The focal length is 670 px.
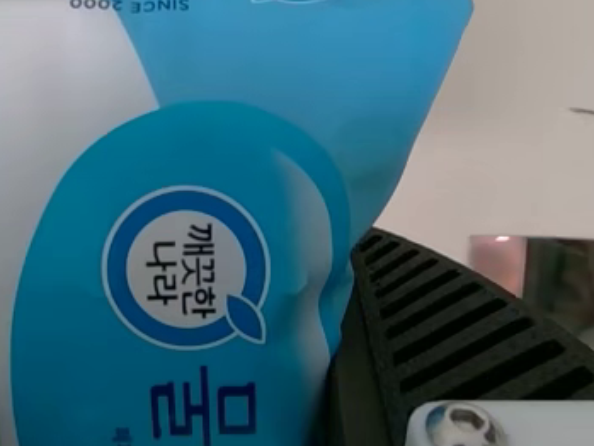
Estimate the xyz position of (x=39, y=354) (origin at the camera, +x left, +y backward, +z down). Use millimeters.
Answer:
(32, -81, 17)

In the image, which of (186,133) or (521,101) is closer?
(186,133)

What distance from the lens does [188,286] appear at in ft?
0.264

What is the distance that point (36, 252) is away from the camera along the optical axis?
0.255 feet

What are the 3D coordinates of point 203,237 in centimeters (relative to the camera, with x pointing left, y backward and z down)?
(1.1, -7.9, 0.2)

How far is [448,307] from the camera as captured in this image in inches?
3.87

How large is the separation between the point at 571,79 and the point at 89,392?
0.272 metres

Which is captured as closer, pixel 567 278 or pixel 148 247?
pixel 148 247

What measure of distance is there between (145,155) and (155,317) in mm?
20

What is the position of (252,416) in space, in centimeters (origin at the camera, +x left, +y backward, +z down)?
(0.6, -8.6, 2.5)

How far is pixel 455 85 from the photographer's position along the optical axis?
0.288 m

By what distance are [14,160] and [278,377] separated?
1.66 inches

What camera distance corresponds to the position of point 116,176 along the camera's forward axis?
0.251 ft

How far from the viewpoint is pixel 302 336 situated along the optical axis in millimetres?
86

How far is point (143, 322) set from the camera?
81mm

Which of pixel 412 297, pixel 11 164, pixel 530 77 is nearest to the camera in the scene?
pixel 11 164

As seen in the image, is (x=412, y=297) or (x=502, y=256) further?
(x=502, y=256)

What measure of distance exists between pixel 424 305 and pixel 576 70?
0.782 feet

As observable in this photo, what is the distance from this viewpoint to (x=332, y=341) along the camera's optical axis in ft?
0.290

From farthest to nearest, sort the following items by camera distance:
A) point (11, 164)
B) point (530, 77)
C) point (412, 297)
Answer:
point (530, 77) > point (412, 297) > point (11, 164)

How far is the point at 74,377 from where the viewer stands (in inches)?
3.22

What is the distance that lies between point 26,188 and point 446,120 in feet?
0.777

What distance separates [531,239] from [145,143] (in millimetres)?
260
